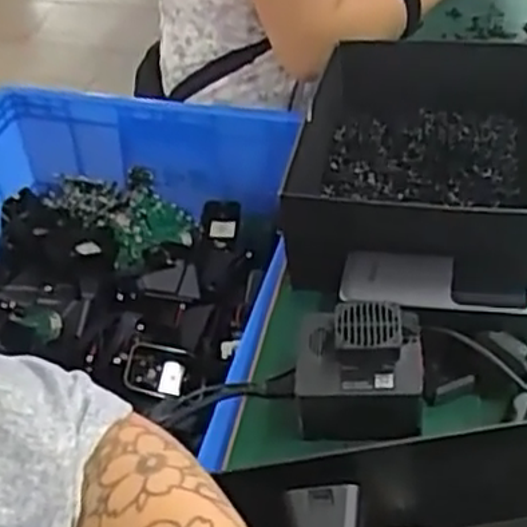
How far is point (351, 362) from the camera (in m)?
0.492
